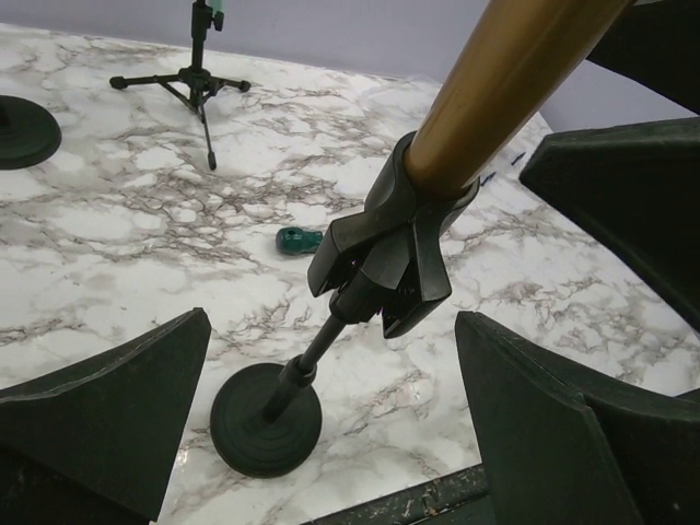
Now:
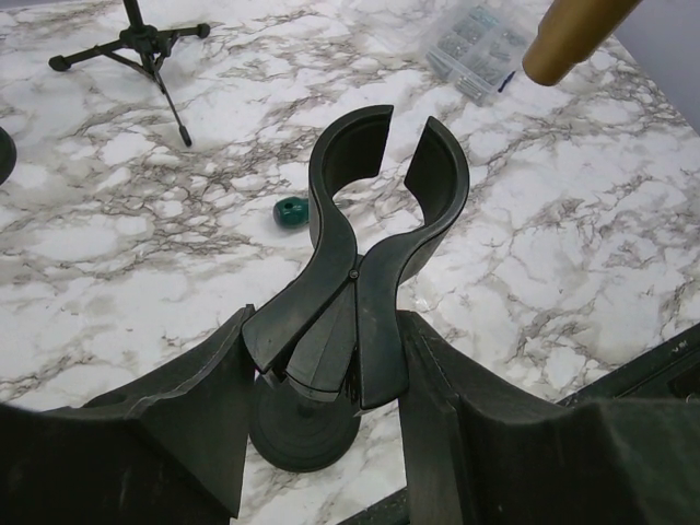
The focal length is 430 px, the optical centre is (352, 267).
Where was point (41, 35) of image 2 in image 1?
[107, 59]
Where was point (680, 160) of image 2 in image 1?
[625, 272]
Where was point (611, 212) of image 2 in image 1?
[565, 302]
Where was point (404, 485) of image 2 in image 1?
[355, 503]
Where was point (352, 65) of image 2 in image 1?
[363, 140]
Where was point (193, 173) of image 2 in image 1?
[211, 191]
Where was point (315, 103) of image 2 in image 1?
[327, 161]
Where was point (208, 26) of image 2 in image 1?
[249, 84]
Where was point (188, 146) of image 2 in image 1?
[212, 169]
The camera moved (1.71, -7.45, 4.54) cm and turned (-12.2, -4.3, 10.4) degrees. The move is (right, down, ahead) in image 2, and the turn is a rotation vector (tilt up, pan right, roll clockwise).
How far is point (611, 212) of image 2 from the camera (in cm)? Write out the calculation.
In image 1: (565, 302)
Lens distortion: small
Without the rotation = (565, 302) rotated by (12.2, 4.3, -10.4) degrees = (605, 165)
Disparity in y = 165 − 212 = -47 px
Pixels from centre = 165 − 267 = -102 px
Depth = (focal length × move down − pixels from centre × move ahead) ÷ disparity = (430 × (-7.45) − (-102) × 4.54) ÷ (-47) = (-3203.5 − (-463.08)) ÷ (-47) = -2740.42 ÷ (-47) = 58.3 cm
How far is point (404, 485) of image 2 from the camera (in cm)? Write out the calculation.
In image 1: (355, 503)
Lens distortion: small
Without the rotation = (355, 503) rotated by (12.2, 4.3, -10.4) degrees = (417, 390)
Disparity in y = 390 − 485 = -95 px
Pixels from centre = 390 − 267 = 123 px
Depth = (focal length × move down − pixels from centre × move ahead) ÷ disparity = (430 × (-7.45) − 123 × 4.54) ÷ (-95) = (-3203.5 − 558.42) ÷ (-95) = -3761.92 ÷ (-95) = 39.6 cm
